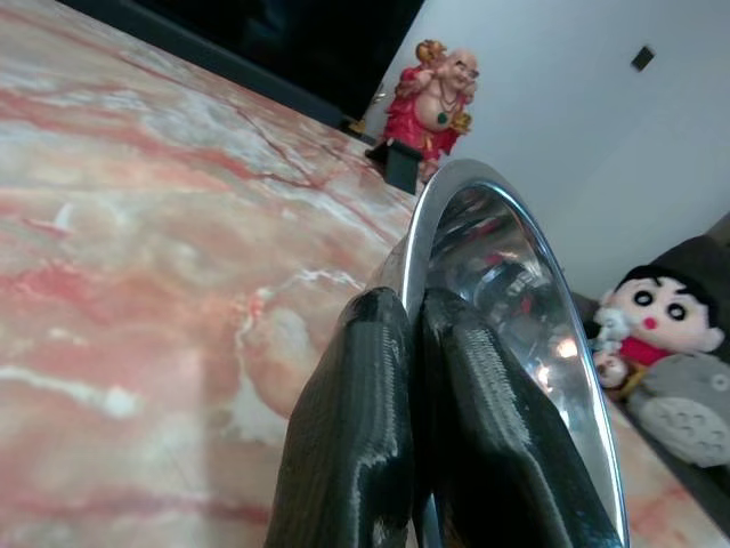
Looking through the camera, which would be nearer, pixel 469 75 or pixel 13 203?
pixel 13 203

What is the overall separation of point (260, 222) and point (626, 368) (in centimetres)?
98.9

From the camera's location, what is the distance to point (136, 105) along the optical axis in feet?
1.471

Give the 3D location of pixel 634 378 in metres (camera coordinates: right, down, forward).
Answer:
(0.598, 0.226, 1.037)

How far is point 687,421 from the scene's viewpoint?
944 millimetres

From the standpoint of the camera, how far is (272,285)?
316 millimetres

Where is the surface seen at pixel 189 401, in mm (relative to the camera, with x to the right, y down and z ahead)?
(-81, 56, 209)

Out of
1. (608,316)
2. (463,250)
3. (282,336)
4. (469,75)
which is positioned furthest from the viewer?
(469,75)

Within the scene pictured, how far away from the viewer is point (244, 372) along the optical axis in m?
0.239

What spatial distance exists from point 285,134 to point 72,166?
0.352m

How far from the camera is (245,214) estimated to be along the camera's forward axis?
38.3 cm

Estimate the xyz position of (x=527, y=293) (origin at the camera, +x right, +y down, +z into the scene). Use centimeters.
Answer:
(7.1, 0.7, 20.8)

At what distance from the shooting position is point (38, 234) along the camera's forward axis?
24.4 centimetres

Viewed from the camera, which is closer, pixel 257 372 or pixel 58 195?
pixel 257 372

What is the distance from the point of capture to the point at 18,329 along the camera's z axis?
194mm

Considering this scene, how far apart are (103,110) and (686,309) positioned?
3.868 feet

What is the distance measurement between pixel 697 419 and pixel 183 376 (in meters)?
1.074

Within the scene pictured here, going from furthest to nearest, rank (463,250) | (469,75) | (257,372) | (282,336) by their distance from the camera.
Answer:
(469,75) > (282,336) > (257,372) > (463,250)

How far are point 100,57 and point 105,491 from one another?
498mm

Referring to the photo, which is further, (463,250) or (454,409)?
(463,250)

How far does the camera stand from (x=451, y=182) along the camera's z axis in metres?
0.139

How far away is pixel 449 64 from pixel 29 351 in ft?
4.380

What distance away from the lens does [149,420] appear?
0.626ft
